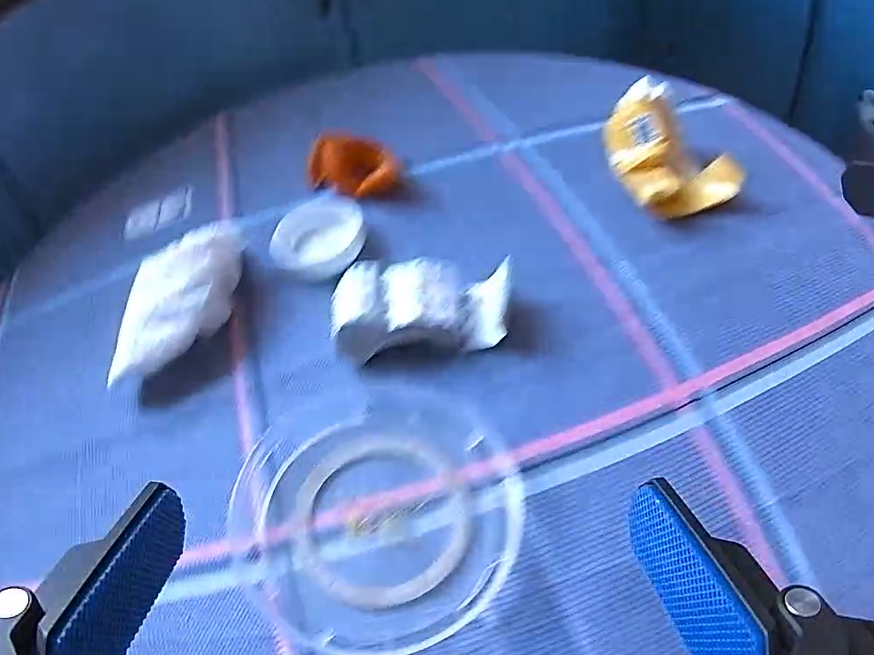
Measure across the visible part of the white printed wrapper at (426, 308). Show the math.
Physical size: about 6.3 cm
Endpoints: (330, 315), (508, 303)
Size in the image = sqrt((508 - 330)^2 + (315 - 303)^2) = 178 px
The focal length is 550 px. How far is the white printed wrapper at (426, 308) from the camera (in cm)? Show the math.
Distance = focal length * physical size / size in the image = 550 * 6.3 / 178 = 19.5 cm
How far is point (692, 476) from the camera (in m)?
0.154
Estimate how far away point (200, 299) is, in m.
0.203
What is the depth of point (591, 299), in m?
0.203
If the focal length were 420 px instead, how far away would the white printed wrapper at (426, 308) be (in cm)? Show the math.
Distance = focal length * physical size / size in the image = 420 * 6.3 / 178 = 14.9 cm
